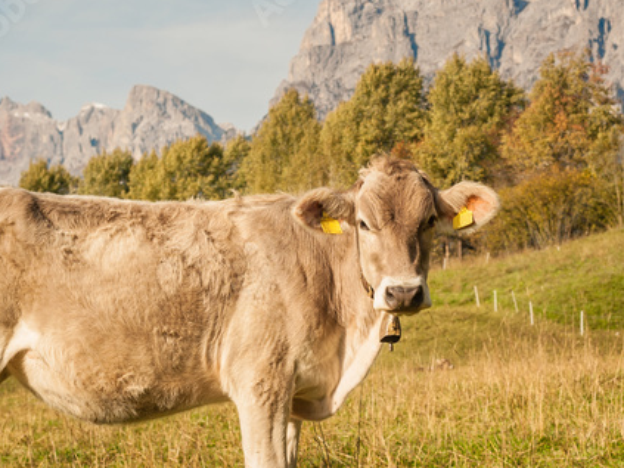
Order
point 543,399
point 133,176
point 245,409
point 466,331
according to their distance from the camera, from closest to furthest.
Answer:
point 245,409
point 543,399
point 466,331
point 133,176

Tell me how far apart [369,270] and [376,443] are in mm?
3359

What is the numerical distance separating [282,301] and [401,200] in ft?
3.27

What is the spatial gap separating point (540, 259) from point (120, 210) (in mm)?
34542

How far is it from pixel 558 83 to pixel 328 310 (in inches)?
2326

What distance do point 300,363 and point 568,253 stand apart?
115 feet

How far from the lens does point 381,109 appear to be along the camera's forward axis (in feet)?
199

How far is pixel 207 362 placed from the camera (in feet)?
17.9

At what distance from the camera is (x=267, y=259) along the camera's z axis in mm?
5593

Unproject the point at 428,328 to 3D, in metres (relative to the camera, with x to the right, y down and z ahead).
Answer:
(3.77, 3.03, 27.00)

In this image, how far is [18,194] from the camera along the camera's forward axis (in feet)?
18.7

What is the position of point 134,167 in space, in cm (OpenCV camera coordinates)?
(-1532, -585, 7772)

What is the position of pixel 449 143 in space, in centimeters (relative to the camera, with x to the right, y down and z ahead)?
(894, -583, 5437)

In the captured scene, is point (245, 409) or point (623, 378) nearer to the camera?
point (245, 409)

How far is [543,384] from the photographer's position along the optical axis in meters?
10.5

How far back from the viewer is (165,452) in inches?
345

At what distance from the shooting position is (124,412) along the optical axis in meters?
5.47

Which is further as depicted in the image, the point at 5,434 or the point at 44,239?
the point at 5,434

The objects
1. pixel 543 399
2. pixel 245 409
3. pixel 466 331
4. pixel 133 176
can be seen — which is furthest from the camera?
pixel 133 176

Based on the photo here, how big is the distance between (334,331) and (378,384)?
25.5 ft

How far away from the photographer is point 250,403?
5.26m

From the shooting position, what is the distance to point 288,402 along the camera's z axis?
5.31m
